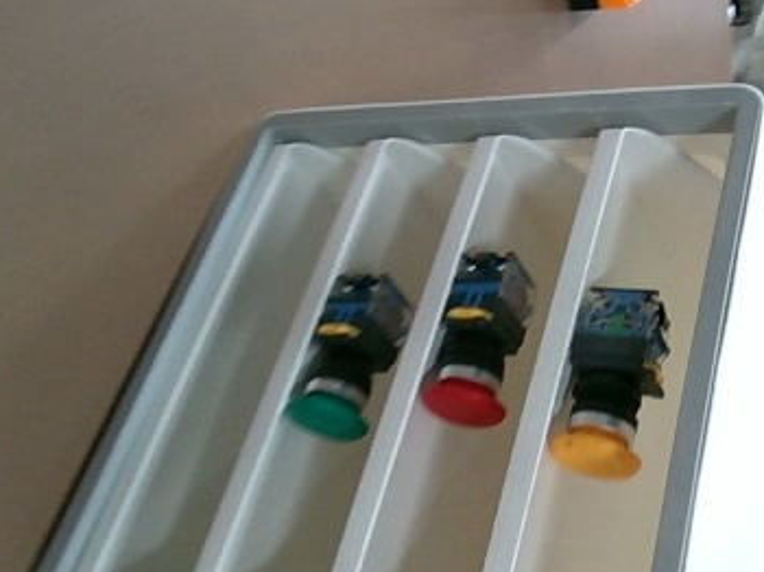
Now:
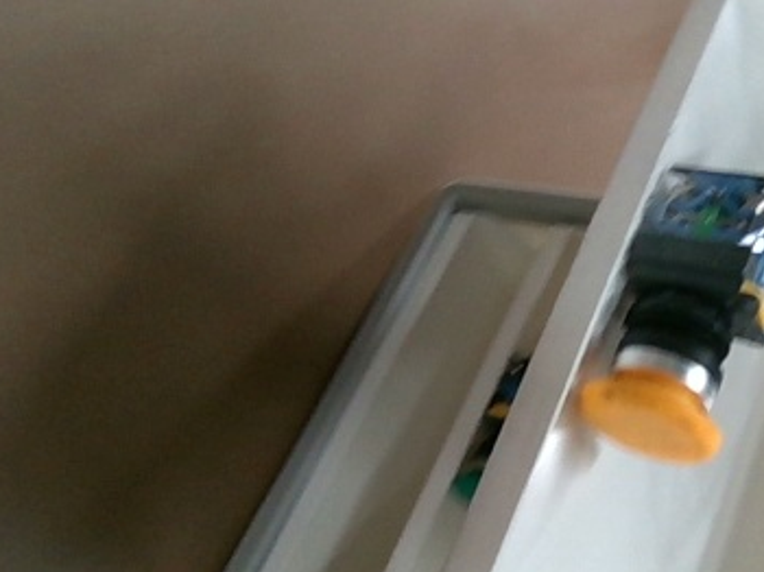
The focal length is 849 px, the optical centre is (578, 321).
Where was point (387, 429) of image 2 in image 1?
[222, 376]
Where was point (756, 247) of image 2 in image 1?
moved
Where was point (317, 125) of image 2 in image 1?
[85, 59]
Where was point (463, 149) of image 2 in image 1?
[277, 85]
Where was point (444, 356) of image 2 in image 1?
[274, 295]
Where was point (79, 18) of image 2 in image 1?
out of view
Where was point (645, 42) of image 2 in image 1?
out of view
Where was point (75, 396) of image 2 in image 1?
out of view
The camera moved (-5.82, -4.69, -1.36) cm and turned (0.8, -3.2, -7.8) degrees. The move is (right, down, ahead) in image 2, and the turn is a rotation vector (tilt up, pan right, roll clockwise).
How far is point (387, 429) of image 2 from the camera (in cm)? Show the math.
Same point in image 1: (222, 376)
Lens distortion: small
Without the rotation = (222, 376) rotated by (-0.8, 3.2, 7.8) degrees = (271, 342)
Disparity in x = 271 - 387 = -116 px
Pixels from centre = 271 - 578 = -307 px
Depth = (focal length × move right - pixels from centre × move ahead) / disparity = (849 × (-5.82) - (-307) × (-1.36)) / (-116) = (-4941.18 - 417.52) / (-116) = -5358.7 / (-116) = 46.2 cm
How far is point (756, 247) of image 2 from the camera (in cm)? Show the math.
Same point in image 1: it moved, so can't triangulate
Depth by eye ≈ 23.5 cm
